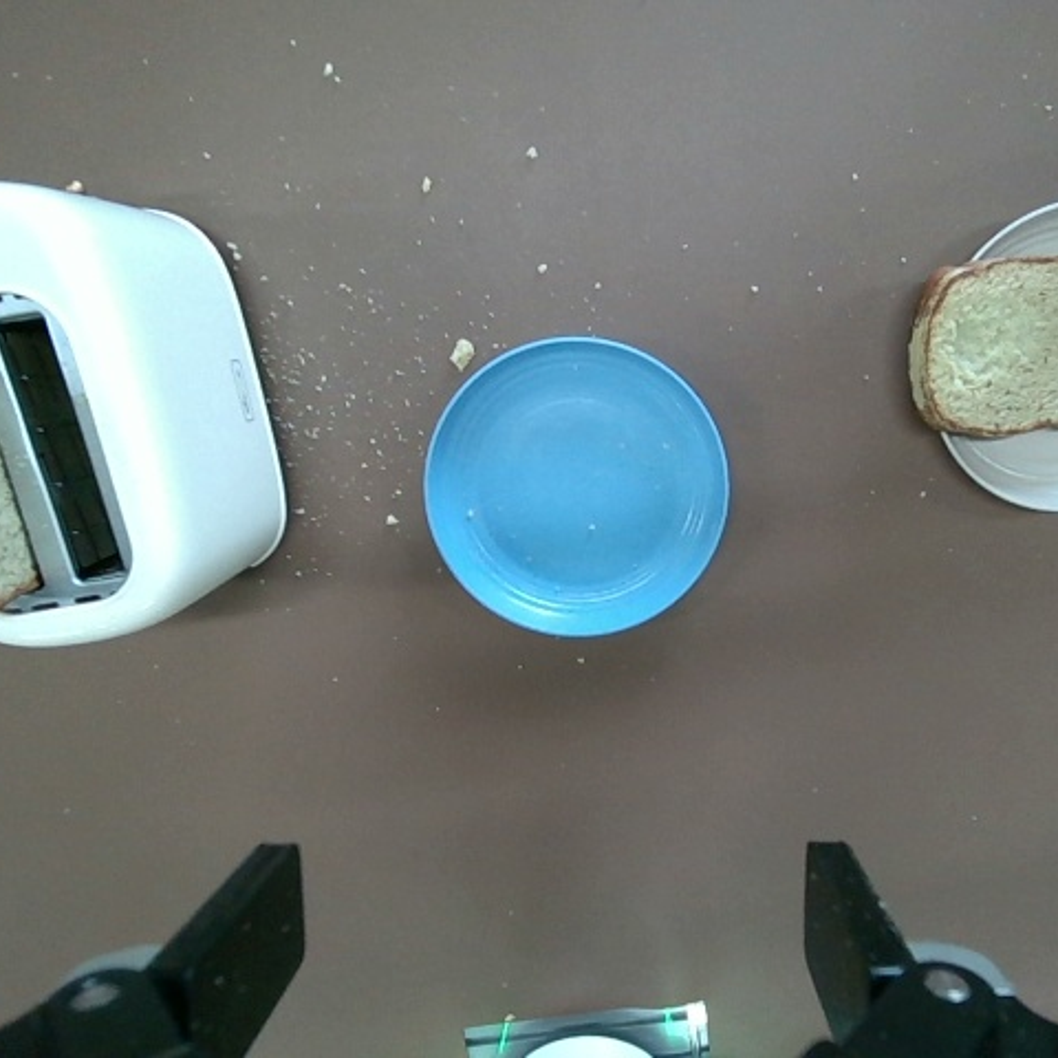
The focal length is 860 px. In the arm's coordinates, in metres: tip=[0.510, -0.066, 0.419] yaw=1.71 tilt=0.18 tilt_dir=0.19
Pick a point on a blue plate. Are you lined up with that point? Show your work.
Blue plate: at (576, 490)
Where the gripper would land: (588, 463)
Gap right in the picture ≈ -0.009 m
Gap up in the picture ≈ -0.018 m
Picture right, in the arm's axes = (cos(yaw), sin(yaw)) = (cos(1.71), sin(1.71)) = (-0.139, 0.990)
Picture up, in the arm's axes = (-sin(yaw), cos(yaw)) = (-0.990, -0.139)
Move = gap right × picture right + gap up × picture up = -0.009 × (-0.139, 0.990) + (-0.018) × (-0.990, -0.139) = (0.019, -0.006) m
Target = tip + move = (0.510, -0.066) + (0.019, -0.006) = (0.529, -0.072) m
Distance to move = √(0.019² + (-0.006)²) = 0.01992 m
Lined up (within 0.02 m)? 0.01992 < 0.02, so yes
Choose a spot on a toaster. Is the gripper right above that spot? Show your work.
Toaster: at (91, 314)
Where the gripper would land: (588, 463)
Gap right in the picture ≈ -0.226 m
Gap up in the picture ≈ 0.104 m
Picture right, in the arm's axes = (cos(yaw), sin(yaw)) = (cos(1.71), sin(1.71)) = (-0.139, 0.990)
Picture up, in the arm's axes = (-sin(yaw), cos(yaw)) = (-0.990, -0.139)
Move = gap right × picture right + gap up × picture up = -0.226 × (-0.139, 0.990) + 0.104 × (-0.990, -0.139) = (-0.072, -0.238) m
Target = tip + move = (0.510, -0.066) + (-0.072, -0.238) = (0.438, -0.304) m
Distance to move = √((-0.072)² + (-0.238)²) = 0.249 m
Lined up (within 0.02 m)? 0.249 ≥ 0.02, so no
